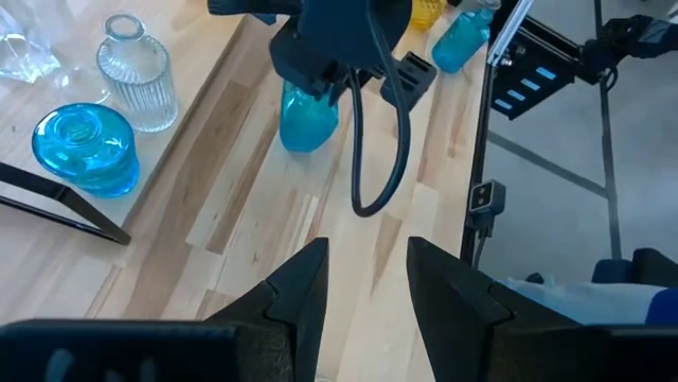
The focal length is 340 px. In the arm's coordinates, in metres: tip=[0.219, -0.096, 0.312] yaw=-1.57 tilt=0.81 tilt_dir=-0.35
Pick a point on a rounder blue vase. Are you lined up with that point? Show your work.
Rounder blue vase: pixel (83, 136)
Where the gripper would land if lowered straight down: (256, 314)
Gap right in the picture ≈ -0.162 m
Gap up in the picture ≈ 0.120 m
Picture right, in the arm's axes = (cos(yaw), sin(yaw)) = (cos(-1.57), sin(-1.57)) = (0.001, -1.000)
Picture up, in the arm's axes = (-sin(yaw), cos(yaw)) = (1.000, 0.001)
Move = gap right × picture right + gap up × picture up = -0.162 × (0.001, -1.000) + 0.120 × (1.000, 0.001) = (0.120, 0.162) m
Goal = tip + move = (0.219, -0.096) + (0.120, 0.162) = (0.339, 0.066) m
Distance to move = √(0.120² + 0.162²) = 0.202 m
Lined up (within 0.02 m)? 0.202 ≥ 0.02, so no
